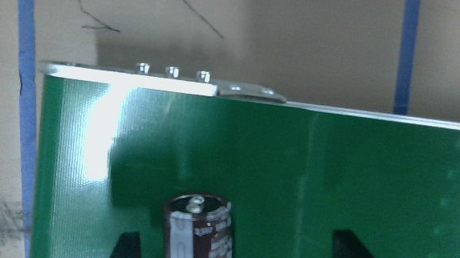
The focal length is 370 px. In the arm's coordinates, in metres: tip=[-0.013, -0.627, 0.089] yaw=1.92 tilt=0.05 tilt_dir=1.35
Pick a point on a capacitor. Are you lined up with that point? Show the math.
Capacitor: at (200, 246)
Going straight down, the gripper lands at: (233, 240)
Gap right in the image ≈ -0.014 m
Gap up in the image ≈ 0.001 m
Image right, in the arm's axes = (cos(yaw), sin(yaw)) = (cos(1.92), sin(1.92)) = (-0.342, 0.940)
Image up, in the arm's axes = (-sin(yaw), cos(yaw)) = (-0.940, -0.342)
Move = gap right × image right + gap up × image up = -0.014 × (-0.342, 0.940) + 0.001 × (-0.940, -0.342) = (0.004, -0.014) m
Goal = tip + move = (-0.013, -0.627) + (0.004, -0.014) = (-0.009, -0.641) m
Distance to move = √(0.004² + (-0.014)²) = 0.015 m
Lined up (within 0.02 m)? 0.015 < 0.02, so yes
